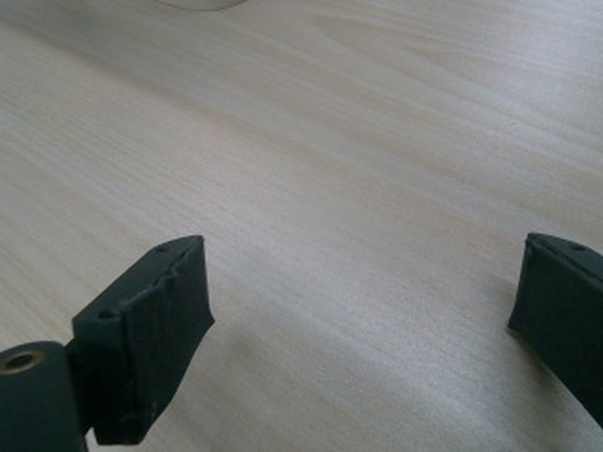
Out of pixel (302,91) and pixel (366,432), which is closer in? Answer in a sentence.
Pixel (366,432) is the nearer one.
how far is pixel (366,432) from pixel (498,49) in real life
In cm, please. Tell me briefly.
Around 14.3 centimeters.
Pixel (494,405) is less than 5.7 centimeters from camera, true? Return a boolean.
False
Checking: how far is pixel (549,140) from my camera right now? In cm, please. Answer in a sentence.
Pixel (549,140) sits about 12.7 centimeters away.
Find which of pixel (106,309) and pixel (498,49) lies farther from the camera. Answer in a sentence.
Pixel (498,49) is the farther one.
